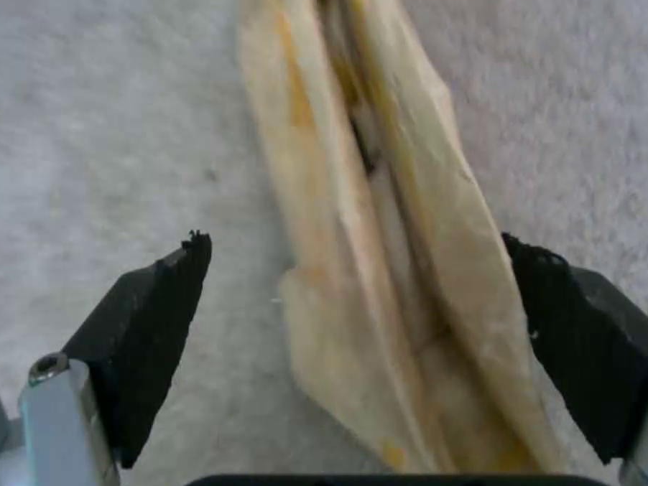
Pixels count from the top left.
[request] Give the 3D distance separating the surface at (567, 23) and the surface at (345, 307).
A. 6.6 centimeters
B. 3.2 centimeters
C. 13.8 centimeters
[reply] C
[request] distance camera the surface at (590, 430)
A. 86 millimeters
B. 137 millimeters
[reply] A
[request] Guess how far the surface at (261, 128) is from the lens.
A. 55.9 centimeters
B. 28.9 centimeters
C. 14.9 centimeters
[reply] C
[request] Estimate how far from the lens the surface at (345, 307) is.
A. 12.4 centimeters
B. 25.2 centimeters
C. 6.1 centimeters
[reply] A
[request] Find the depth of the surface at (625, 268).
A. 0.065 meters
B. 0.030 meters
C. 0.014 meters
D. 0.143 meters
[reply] D
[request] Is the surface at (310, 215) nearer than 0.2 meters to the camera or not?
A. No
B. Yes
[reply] B
